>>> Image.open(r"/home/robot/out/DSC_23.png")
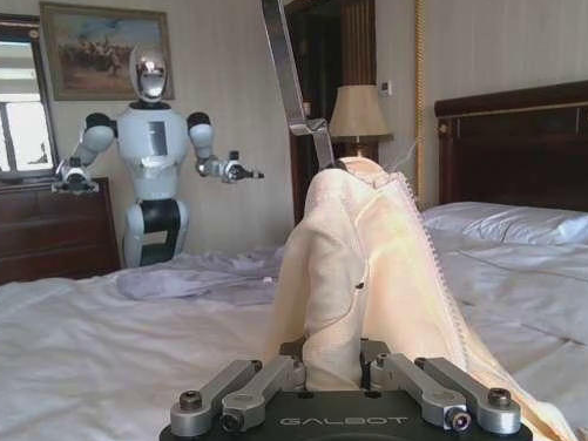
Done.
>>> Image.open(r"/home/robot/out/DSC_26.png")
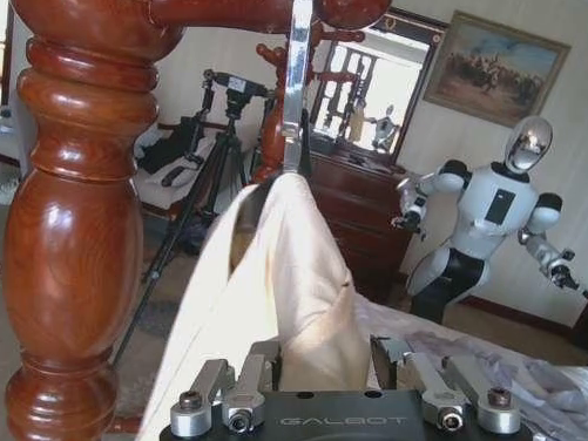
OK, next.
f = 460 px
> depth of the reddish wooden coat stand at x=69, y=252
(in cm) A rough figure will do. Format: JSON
{"result_cm": 27}
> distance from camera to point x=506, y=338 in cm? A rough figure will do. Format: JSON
{"result_cm": 332}
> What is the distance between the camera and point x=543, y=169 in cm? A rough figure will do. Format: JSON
{"result_cm": 334}
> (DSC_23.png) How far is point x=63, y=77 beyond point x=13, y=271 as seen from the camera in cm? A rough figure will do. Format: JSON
{"result_cm": 43}
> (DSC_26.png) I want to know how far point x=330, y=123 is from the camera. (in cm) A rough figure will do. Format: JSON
{"result_cm": 342}
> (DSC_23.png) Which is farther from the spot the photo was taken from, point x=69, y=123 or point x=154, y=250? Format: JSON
{"result": "point x=69, y=123"}
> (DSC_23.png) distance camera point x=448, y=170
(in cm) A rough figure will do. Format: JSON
{"result_cm": 245}
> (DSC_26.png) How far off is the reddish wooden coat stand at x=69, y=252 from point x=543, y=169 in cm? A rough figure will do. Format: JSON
{"result_cm": 366}
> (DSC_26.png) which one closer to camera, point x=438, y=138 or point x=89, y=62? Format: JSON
{"result": "point x=89, y=62"}
